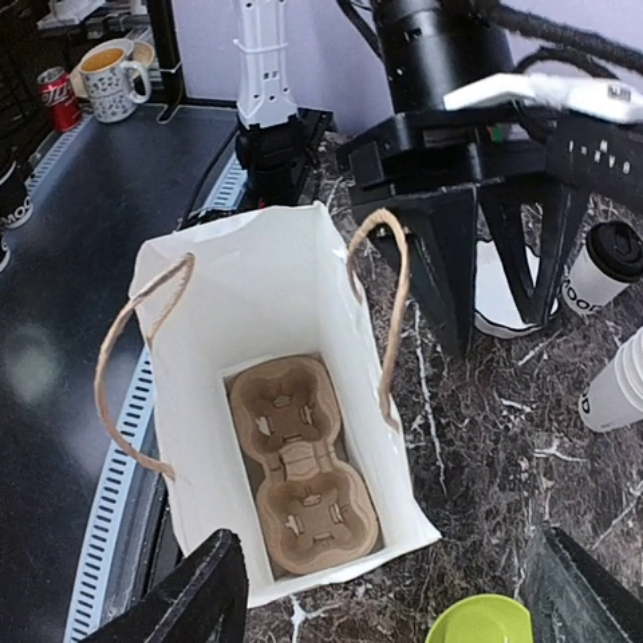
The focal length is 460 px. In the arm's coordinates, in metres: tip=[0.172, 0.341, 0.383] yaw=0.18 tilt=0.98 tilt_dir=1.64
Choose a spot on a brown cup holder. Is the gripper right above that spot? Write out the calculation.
Brown cup holder: at (316, 515)
Spot straight below the gripper: (331, 560)
Gap right in the image: about -0.016 m
Gap up in the image: about 0.047 m
Image right, in the arm's axes = (cos(yaw), sin(yaw)) = (cos(0.18), sin(0.18)) = (0.984, 0.179)
Image up, in the arm's axes = (-sin(yaw), cos(yaw)) = (-0.179, 0.984)
Move = gap right * image right + gap up * image up = -0.016 * (0.984, 0.179) + 0.047 * (-0.179, 0.984) = (-0.024, 0.043) m
Goal = tip + move = (0.172, 0.341) + (-0.024, 0.043) = (0.148, 0.384) m
Length of the move = sqrt((-0.024)^2 + 0.043^2) = 0.049 m
Lined up (within 0.02 m)? 0.049 >= 0.02, so no
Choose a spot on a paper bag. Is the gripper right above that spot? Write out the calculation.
Paper bag: at (248, 264)
Spot straight below the gripper: (331, 560)
Gap right in the image: about -0.073 m
Gap up in the image: about 0.185 m
Image right, in the arm's axes = (cos(yaw), sin(yaw)) = (cos(0.18), sin(0.18)) = (0.984, 0.179)
Image up, in the arm's axes = (-sin(yaw), cos(yaw)) = (-0.179, 0.984)
Move = gap right * image right + gap up * image up = -0.073 * (0.984, 0.179) + 0.185 * (-0.179, 0.984) = (-0.105, 0.169) m
Goal = tip + move = (0.172, 0.341) + (-0.105, 0.169) = (0.067, 0.510) m
Length of the move = sqrt((-0.105)^2 + 0.169^2) = 0.199 m
Lined up (within 0.02 m)? 0.199 >= 0.02, so no
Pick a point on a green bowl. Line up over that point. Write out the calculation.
Green bowl: at (486, 616)
Spot straight below the gripper: (331, 560)
Gap right in the image: about 0.153 m
Gap up in the image: about -0.063 m
Image right, in the arm's axes = (cos(yaw), sin(yaw)) = (cos(0.18), sin(0.18)) = (0.984, 0.179)
Image up, in the arm's axes = (-sin(yaw), cos(yaw)) = (-0.179, 0.984)
Move = gap right * image right + gap up * image up = 0.153 * (0.984, 0.179) + (-0.063) * (-0.179, 0.984) = (0.162, -0.035) m
Goal = tip + move = (0.172, 0.341) + (0.162, -0.035) = (0.334, 0.306) m
Length of the move = sqrt(0.162^2 + (-0.035)^2) = 0.166 m
Already lined up (within 0.02 m)? 0.166 >= 0.02, so no
